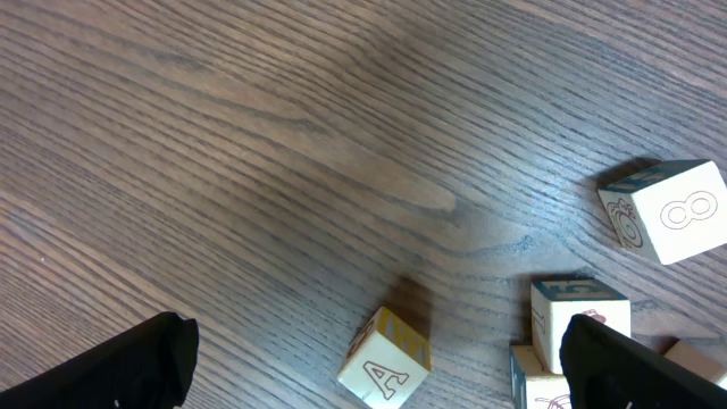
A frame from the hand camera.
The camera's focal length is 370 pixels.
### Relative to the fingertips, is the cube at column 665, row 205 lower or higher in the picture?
higher

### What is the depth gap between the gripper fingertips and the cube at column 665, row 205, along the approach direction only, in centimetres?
roughly 5 centimetres

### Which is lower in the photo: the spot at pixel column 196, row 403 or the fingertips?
the spot at pixel column 196, row 403

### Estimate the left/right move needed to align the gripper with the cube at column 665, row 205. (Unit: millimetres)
right 113 millimetres

